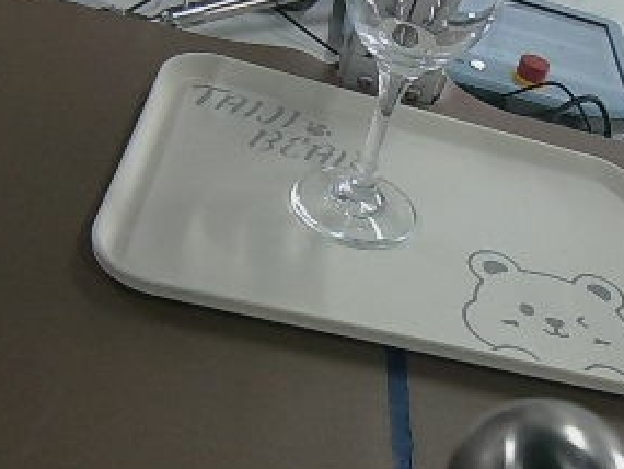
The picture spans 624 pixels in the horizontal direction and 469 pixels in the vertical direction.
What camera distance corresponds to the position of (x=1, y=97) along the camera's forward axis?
572mm

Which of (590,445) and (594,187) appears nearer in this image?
(590,445)

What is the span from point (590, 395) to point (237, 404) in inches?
6.92

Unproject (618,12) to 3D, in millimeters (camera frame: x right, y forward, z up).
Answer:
(377, 1237, 276)

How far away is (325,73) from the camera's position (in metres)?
0.681

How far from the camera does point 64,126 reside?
22.24 inches

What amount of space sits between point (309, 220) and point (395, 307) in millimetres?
72

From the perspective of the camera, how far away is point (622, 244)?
1.972ft

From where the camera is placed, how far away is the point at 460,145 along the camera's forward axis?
25.59 inches

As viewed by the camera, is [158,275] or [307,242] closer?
[158,275]

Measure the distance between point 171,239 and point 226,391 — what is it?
0.099m

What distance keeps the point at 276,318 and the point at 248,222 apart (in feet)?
0.245

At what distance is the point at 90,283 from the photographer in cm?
47.2

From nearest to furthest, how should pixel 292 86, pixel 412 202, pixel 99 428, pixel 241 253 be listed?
pixel 99 428, pixel 241 253, pixel 412 202, pixel 292 86

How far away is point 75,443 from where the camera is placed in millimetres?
399

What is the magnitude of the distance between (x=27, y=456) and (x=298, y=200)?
0.706 feet

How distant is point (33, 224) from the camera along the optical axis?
49.6 cm

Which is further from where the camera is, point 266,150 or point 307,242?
point 266,150

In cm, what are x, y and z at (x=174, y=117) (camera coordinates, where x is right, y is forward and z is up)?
(-7.6, 59.6, 6.5)

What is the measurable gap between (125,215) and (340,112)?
0.600 ft

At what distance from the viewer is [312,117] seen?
0.633 metres

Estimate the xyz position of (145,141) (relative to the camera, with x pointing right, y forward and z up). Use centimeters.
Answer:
(-8.6, 56.1, 4.9)

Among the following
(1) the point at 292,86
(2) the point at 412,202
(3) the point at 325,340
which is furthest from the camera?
(1) the point at 292,86
